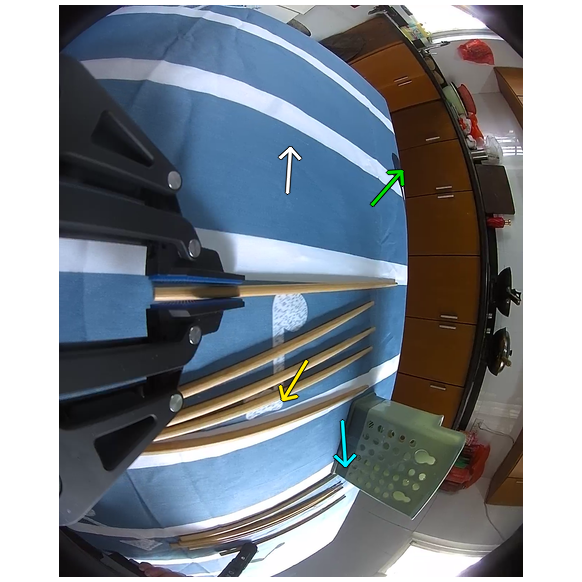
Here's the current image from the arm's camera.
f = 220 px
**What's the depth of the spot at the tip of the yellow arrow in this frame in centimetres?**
15.8 cm

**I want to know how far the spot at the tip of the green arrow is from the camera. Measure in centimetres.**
27.2 cm

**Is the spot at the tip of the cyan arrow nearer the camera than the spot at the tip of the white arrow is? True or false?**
False

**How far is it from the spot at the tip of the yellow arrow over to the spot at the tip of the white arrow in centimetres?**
19.6 cm

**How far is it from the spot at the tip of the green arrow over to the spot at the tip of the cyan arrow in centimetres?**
42.5 cm

